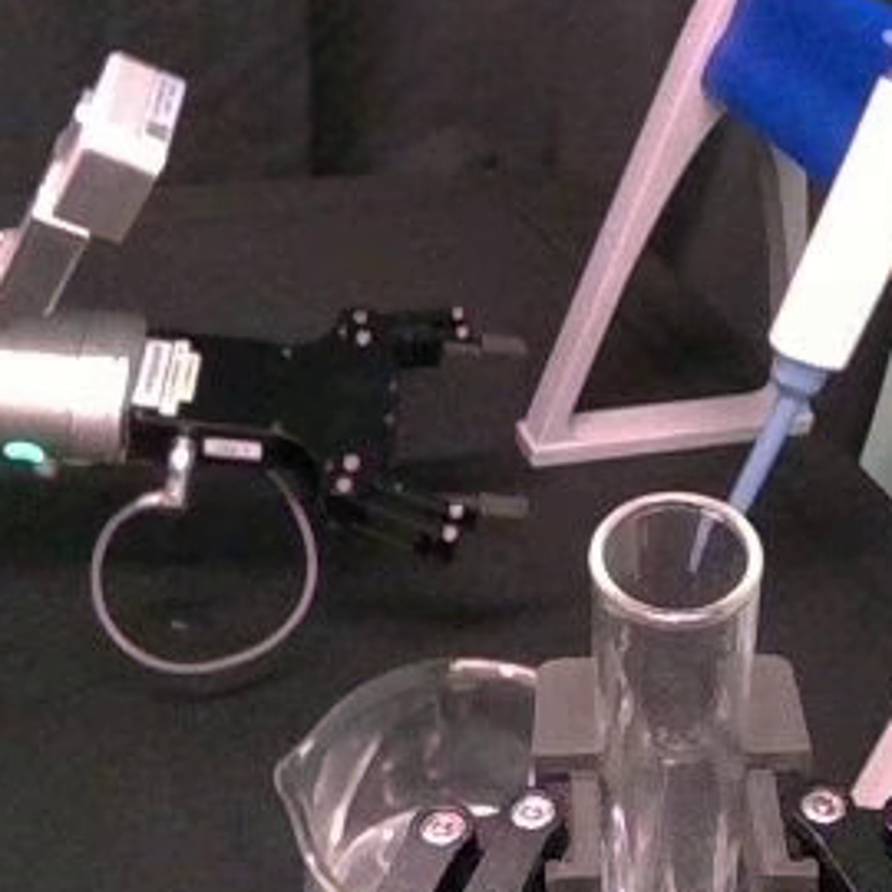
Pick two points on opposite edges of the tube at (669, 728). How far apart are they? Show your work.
True size ~ 1.5 cm
Edges: (599, 728), (741, 728)
Apparent size = 741 - 599 = 142 px
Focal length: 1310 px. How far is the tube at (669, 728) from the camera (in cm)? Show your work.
Depth = focal length * true size / apparent size = 1310 * 1.5 / 142 = 13.8 cm
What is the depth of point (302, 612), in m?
0.512
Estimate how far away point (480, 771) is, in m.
0.384
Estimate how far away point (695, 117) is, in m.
0.589
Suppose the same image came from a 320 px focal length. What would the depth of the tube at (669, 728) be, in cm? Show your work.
Depth = focal length * true size / apparent size = 320 * 1.5 / 142 = 3.4 cm
